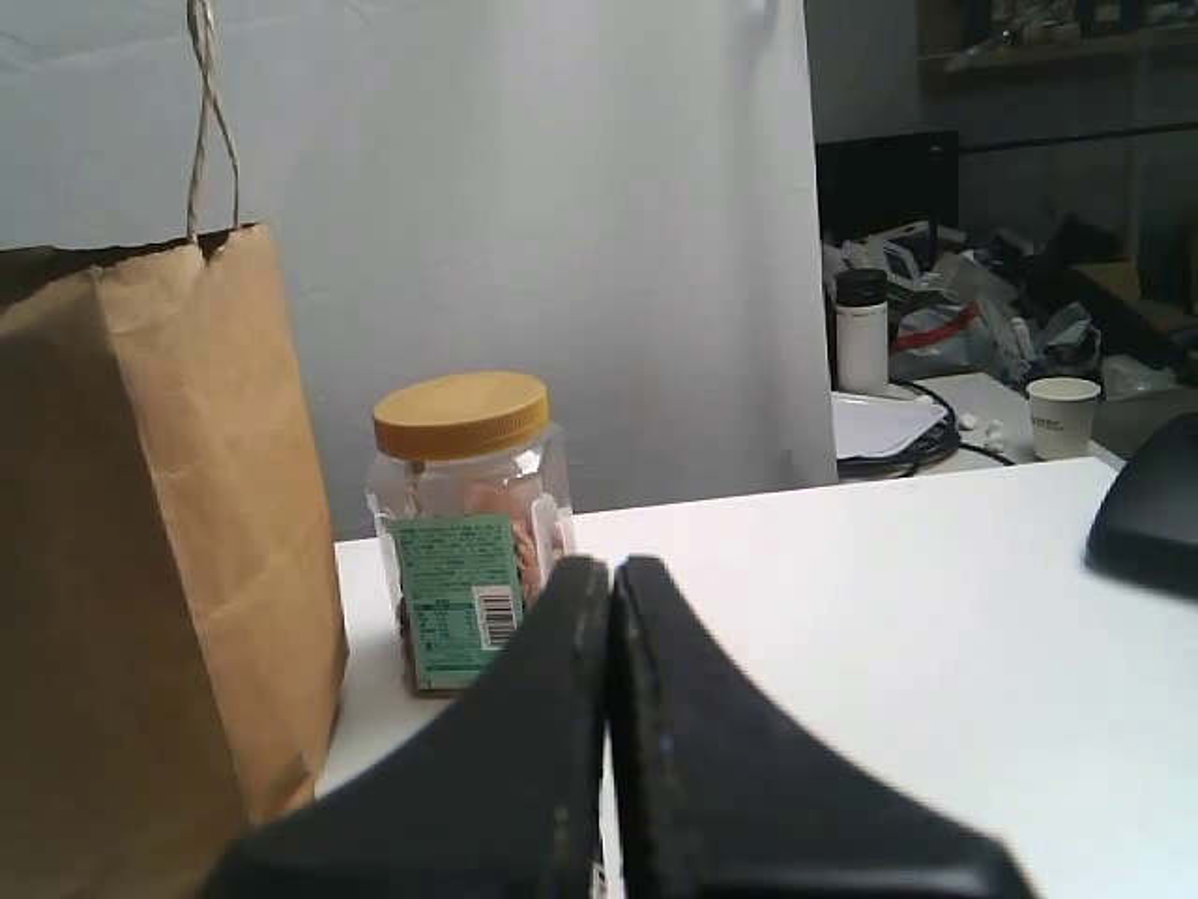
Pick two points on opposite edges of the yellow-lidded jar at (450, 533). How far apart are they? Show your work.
True size ≈ 10.4 cm
Edges: (383, 549), (570, 505)
Size in the image = √((570 − 383)² + (549 − 505)²) = 192 px
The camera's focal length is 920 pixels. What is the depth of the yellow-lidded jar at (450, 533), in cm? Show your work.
Distance = focal length × true size / size in the image = 920 × 10.4 / 192 = 49.8 cm
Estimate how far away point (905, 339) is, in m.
2.906
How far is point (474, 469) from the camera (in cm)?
46.2
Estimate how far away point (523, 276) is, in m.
0.882
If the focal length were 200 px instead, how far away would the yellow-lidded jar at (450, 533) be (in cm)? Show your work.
Distance = focal length × true size / size in the image = 200 × 10.4 / 192 = 10.8 cm
